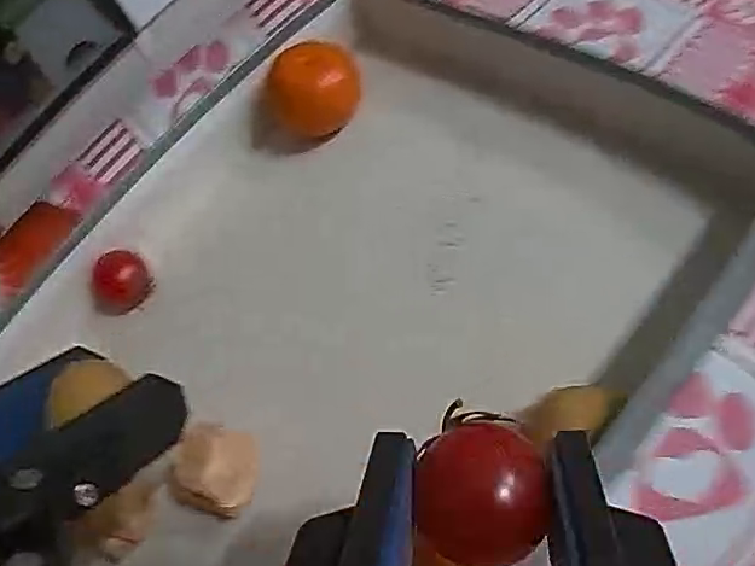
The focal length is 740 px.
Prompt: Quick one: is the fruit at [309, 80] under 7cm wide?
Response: yes

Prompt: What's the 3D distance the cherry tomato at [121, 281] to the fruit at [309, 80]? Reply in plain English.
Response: Measured point to point, the cherry tomato at [121, 281] and the fruit at [309, 80] are 10.6cm apart.

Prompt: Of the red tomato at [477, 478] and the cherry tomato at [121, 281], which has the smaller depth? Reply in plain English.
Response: Depth-wise, of the red tomato at [477, 478] and the cherry tomato at [121, 281], the nearer is the red tomato.

